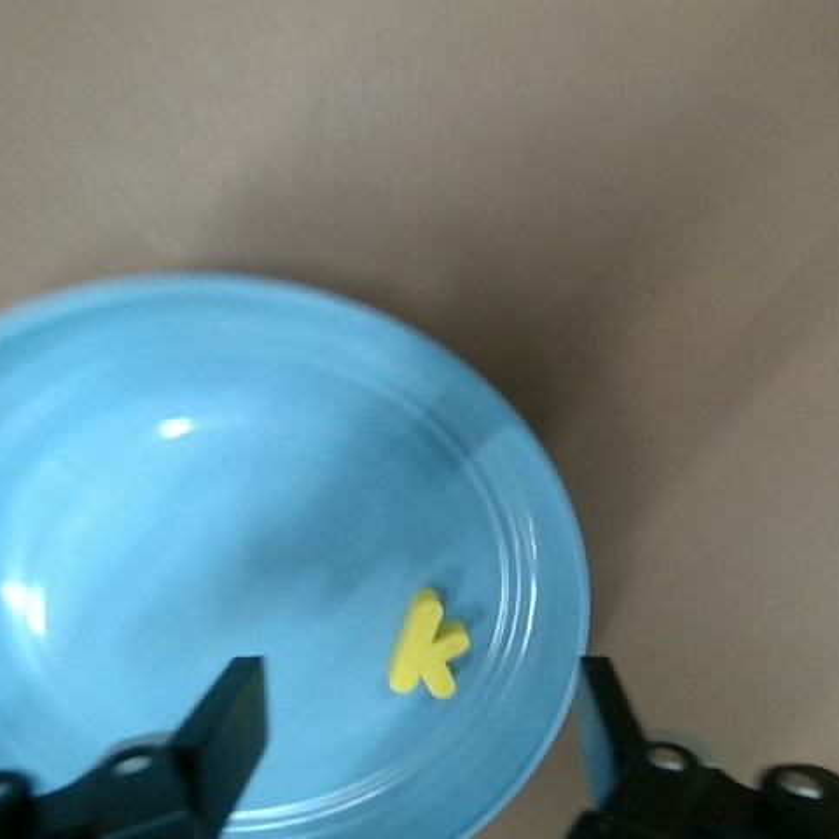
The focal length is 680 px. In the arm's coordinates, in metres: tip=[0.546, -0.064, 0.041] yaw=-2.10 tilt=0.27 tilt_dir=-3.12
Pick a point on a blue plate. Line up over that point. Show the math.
Blue plate: pixel (165, 506)
Spot straight below the gripper: (410, 591)
Gap right in the image ≈ -0.067 m
Gap up in the image ≈ 0.033 m
Image right, in the arm's axes = (cos(yaw), sin(yaw)) = (cos(-2.10), sin(-2.10)) = (-0.505, -0.863)
Image up, in the arm's axes = (-sin(yaw), cos(yaw)) = (0.863, -0.505)
Move = gap right × image right + gap up × image up = -0.067 × (-0.505, -0.863) + 0.033 × (0.863, -0.505) = (0.062, 0.041) m
Target = tip + move = (0.546, -0.064) + (0.062, 0.041) = (0.608, -0.023) m
Length of the move = √(0.062² + 0.041²) = 0.074 m
Lined up before moving (within 0.02 m)? 0.074 ≥ 0.02, so no
